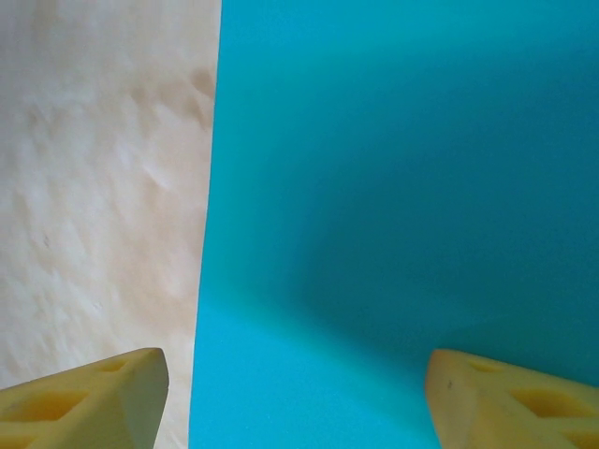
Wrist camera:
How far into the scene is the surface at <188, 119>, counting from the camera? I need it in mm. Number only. 133
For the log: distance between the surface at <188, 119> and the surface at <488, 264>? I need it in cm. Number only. 10.8
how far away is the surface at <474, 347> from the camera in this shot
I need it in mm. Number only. 86
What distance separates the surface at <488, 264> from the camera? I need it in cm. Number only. 8.3
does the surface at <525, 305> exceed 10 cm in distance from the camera No
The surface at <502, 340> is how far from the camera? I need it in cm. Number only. 8.3
